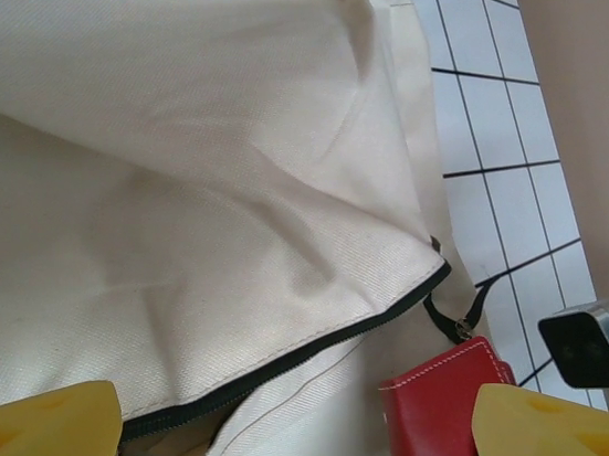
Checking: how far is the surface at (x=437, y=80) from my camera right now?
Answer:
16.1 inches
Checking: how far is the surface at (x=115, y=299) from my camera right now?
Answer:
5.6 inches
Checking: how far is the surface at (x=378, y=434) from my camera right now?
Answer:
9.6 inches
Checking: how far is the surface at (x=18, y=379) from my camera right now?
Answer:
4.9 inches
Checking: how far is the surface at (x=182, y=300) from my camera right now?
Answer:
5.8 inches
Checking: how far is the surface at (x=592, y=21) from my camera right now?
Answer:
21.9 inches
